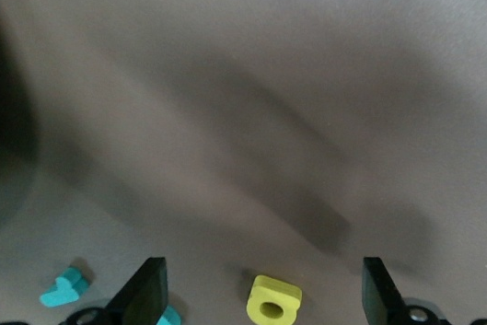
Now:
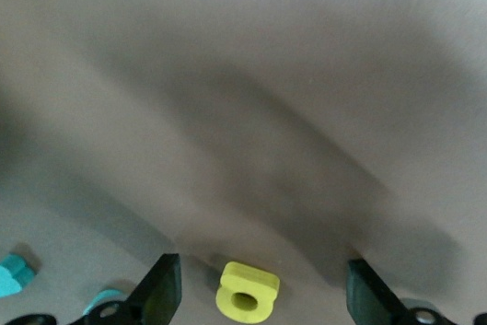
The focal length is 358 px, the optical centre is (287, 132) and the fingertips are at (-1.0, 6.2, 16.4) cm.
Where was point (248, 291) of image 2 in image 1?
[274, 301]
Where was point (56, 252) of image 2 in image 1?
[107, 266]
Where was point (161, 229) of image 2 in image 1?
[199, 245]
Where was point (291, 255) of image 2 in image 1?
[312, 268]
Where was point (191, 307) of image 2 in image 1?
[222, 316]
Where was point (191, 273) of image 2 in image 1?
[224, 286]
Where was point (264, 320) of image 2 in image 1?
out of view
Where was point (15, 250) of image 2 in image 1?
[73, 264]
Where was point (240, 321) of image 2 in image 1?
out of view
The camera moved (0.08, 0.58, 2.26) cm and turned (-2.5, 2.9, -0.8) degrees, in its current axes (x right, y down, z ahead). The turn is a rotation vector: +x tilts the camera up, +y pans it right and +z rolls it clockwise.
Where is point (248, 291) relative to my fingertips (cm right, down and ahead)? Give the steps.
Same point in image 1: (274, 301)
Lens distortion: small
Without the rotation = (274, 301) rotated by (2.5, -2.9, 0.8) degrees = (254, 282)
Parallax in y = 282 − 291 = -9 px, too small to triangulate
Depth by eye ≈ 15.0 cm
Right of the camera = (x − centre x) × depth / focal length = (248 − 287) × 15.0 / 358 = -1.6 cm
Down from the camera = (y − centre y) × depth / focal length = (291 − 132) × 15.0 / 358 = 6.7 cm
From the fingertips = (right, down, depth) − fingertips = (-1.6, 6.7, 15.0) − (-1.0, 6.2, 16.4) = (-0.6, 0.5, -1.4) cm
Between the fingers? yes
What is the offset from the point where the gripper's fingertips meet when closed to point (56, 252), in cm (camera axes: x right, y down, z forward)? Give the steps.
Same point in image 1: (107, 266)
Lens distortion: small
Without the rotation = (107, 266) rotated by (2.5, -2.9, 0.8) degrees = (85, 249)
Parallax in x = 85 − 56 = 29 px
Pixels from centre = 85 − 287 = -202 px
Depth = (focal length × move right − pixels from centre × move ahead) / parallax = (358 × 0.08 − (-202) × 2.26) / 29 = (28.64 − (-456.52)) / 29 = 485.16 / 29 = 16.7 cm
Right of the camera ≈ -10.9 cm
Down from the camera ≈ 5.7 cm
From the fingertips = (right, down, depth) − fingertips = (-10.9, 5.7, 16.7) − (-1.0, 6.2, 16.4) = (-9.9, -0.5, 0.3) cm
Between the fingers? no
